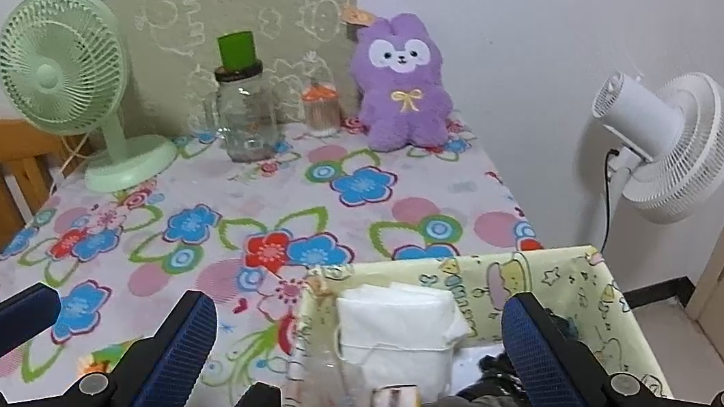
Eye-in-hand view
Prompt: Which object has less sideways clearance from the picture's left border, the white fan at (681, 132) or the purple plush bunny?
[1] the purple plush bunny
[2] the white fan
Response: 1

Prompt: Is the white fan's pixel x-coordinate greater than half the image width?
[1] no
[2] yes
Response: 2

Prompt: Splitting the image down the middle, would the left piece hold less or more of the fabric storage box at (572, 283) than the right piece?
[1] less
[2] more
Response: 1

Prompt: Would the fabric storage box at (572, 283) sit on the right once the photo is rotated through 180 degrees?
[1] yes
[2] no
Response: 2

